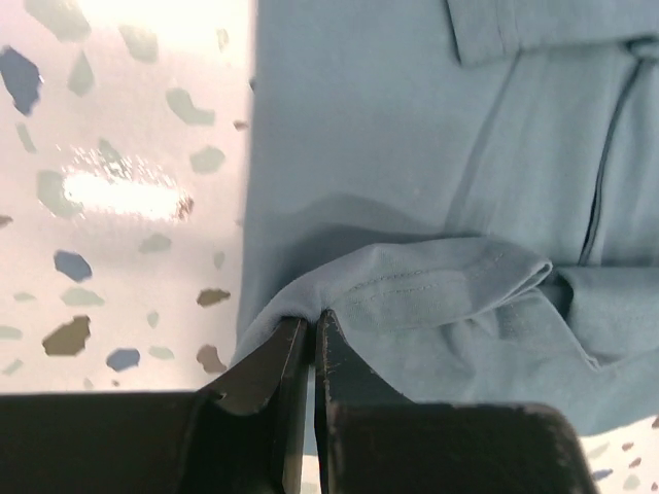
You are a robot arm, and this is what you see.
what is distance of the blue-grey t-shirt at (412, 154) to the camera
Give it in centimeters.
Estimated at 17.8 cm.
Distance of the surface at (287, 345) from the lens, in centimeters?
Roughly 10.3 cm from the viewpoint.
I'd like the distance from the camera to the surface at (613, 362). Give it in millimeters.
I'd estimate 205 mm.
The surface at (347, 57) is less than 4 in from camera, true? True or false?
False.
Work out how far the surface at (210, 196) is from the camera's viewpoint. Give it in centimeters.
17.1 cm or so.
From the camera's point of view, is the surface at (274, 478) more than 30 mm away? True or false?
True.
